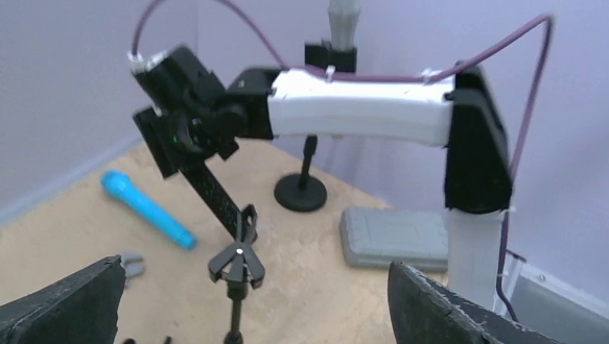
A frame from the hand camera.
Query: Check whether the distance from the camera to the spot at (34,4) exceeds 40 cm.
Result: yes
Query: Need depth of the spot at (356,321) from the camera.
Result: roughly 72.0 cm
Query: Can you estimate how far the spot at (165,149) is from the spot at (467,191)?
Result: roughly 37.1 cm
